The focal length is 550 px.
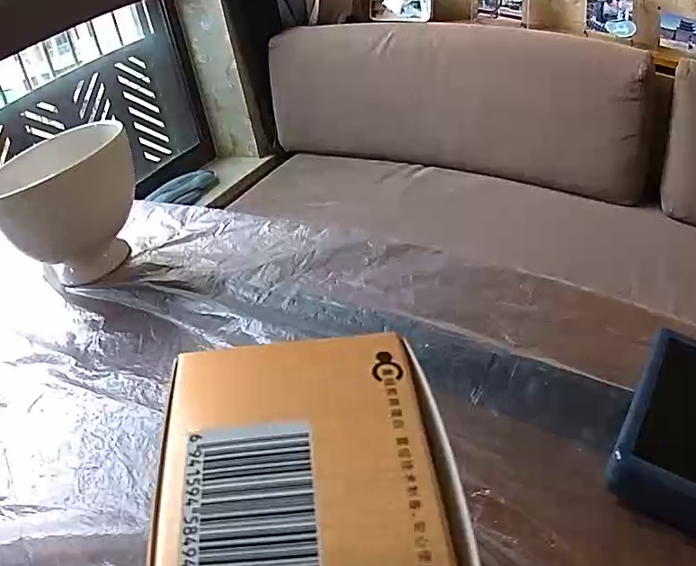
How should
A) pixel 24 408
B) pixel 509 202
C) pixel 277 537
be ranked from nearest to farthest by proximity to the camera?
pixel 277 537 → pixel 24 408 → pixel 509 202

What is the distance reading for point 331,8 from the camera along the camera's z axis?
4.424 feet

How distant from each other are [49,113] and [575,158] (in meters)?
1.228

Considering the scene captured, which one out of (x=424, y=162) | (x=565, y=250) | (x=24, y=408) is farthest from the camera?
(x=424, y=162)

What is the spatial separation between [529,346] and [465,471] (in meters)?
0.061

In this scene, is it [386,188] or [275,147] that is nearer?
[386,188]

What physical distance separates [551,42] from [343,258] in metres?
1.009

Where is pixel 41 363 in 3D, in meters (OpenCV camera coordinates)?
(-0.143, 0.032, 0.231)

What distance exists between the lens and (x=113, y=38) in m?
1.308

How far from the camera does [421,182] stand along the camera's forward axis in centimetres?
125.5

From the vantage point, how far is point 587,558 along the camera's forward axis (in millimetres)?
129

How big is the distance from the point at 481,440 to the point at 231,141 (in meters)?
1.515

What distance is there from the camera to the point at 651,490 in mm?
132

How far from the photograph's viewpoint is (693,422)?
14.3 centimetres

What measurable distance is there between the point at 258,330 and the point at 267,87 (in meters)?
1.372

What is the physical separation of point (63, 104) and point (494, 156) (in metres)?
1.051

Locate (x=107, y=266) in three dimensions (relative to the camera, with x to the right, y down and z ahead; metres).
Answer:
(-0.131, -0.013, 0.286)

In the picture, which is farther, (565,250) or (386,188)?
(386,188)

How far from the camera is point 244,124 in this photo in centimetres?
148.8

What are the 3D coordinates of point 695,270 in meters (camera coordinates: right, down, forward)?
(0.654, -0.060, 0.908)

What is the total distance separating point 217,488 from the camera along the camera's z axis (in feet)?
0.261

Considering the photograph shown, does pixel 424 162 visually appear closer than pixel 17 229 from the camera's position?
No

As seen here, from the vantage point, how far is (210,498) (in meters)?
0.078
